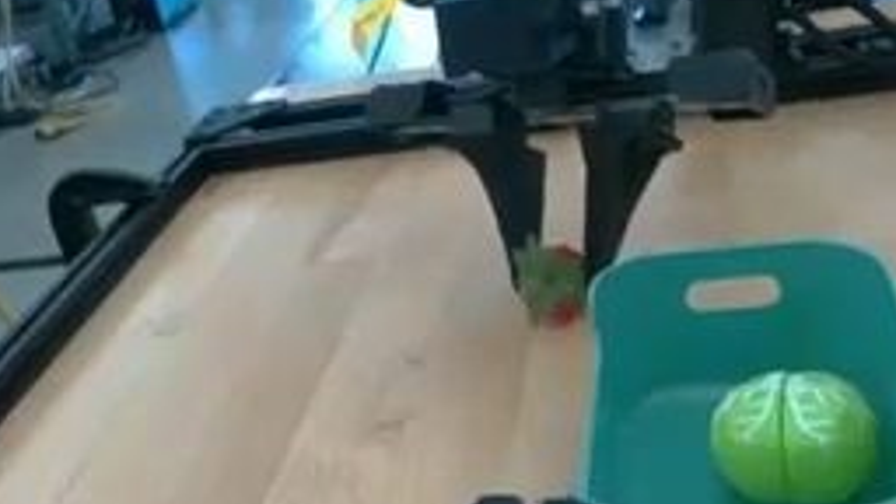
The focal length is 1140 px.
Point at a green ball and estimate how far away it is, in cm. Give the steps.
Position in the image: (796, 421)
Endpoints: (712, 439), (876, 439)
Apparent size = 876 − 712 = 164 px
True size ≈ 5.0 cm
Distance from the camera = focal length × true size ÷ apparent size = 1140 × 5.0 ÷ 164 = 34.8 cm
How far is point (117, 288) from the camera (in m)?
0.645
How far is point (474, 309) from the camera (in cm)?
54.1
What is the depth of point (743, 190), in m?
0.593
